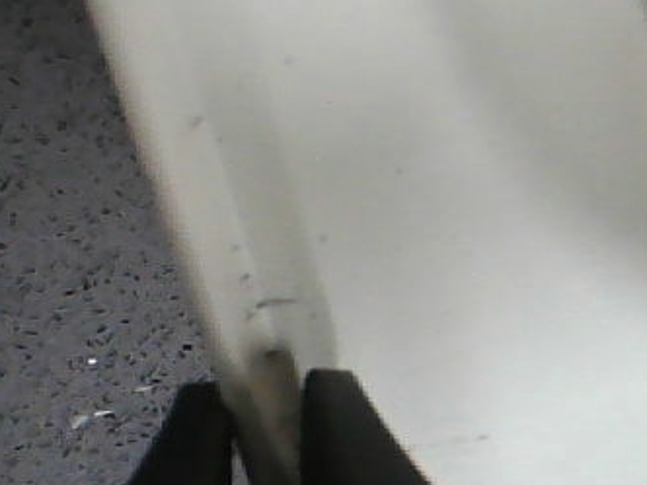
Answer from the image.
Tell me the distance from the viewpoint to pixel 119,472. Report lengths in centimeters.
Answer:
Pixel 119,472 sits about 24 centimeters away.
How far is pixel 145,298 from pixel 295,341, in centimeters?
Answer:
That's roughly 12 centimeters.
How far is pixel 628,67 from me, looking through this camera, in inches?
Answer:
Maybe 6 inches.
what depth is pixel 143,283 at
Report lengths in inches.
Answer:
It's 10 inches away.
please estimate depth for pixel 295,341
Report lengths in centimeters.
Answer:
It's 13 centimeters away.
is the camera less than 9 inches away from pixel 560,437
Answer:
Yep
